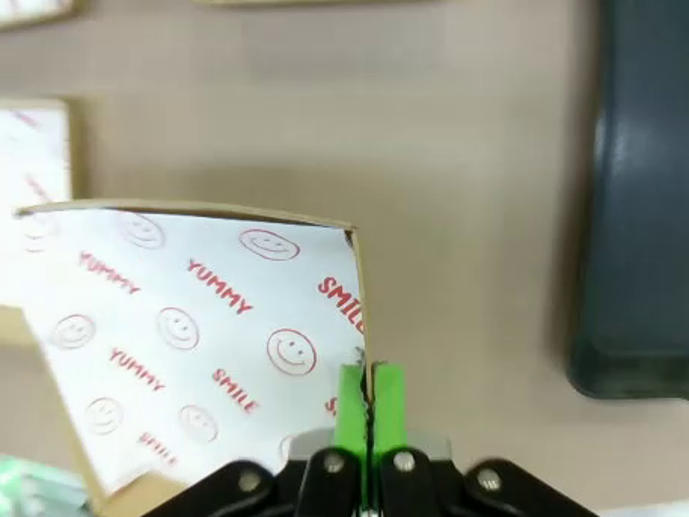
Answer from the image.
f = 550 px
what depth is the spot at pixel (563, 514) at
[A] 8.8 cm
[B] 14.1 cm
A
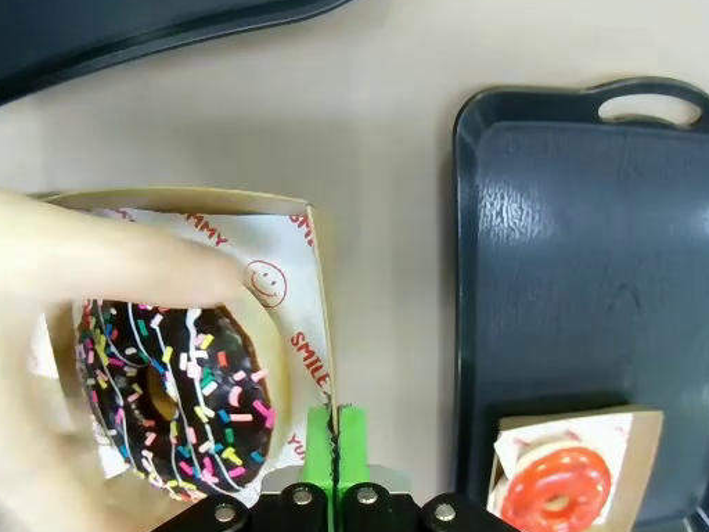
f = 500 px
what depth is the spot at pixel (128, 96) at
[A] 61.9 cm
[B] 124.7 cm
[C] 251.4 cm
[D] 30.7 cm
D
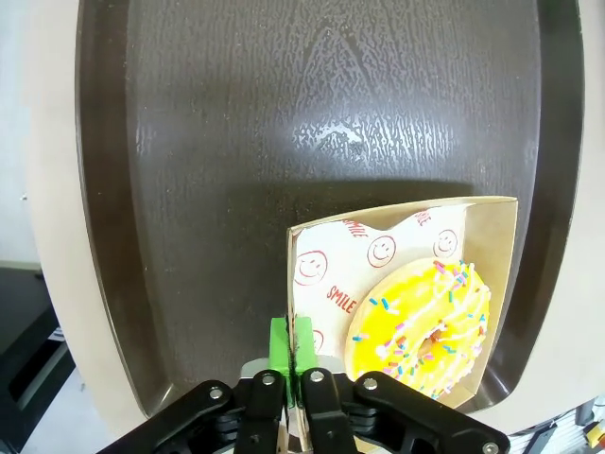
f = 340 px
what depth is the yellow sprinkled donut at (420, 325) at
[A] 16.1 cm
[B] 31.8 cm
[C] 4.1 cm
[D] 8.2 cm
A
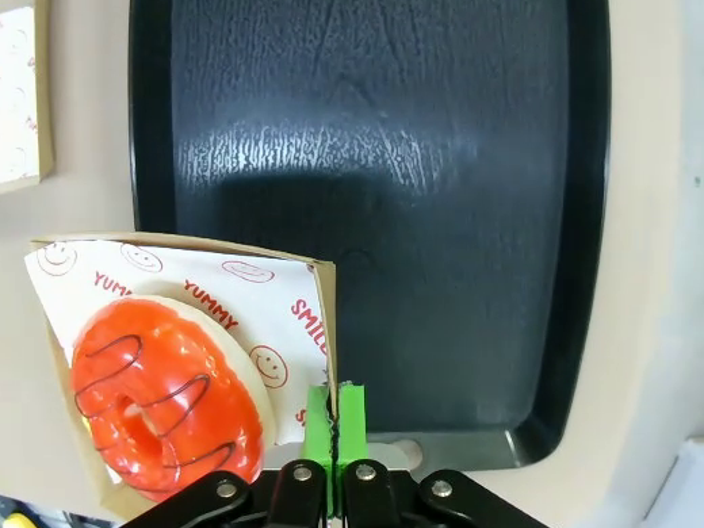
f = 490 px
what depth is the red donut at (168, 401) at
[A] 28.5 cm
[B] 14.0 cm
B
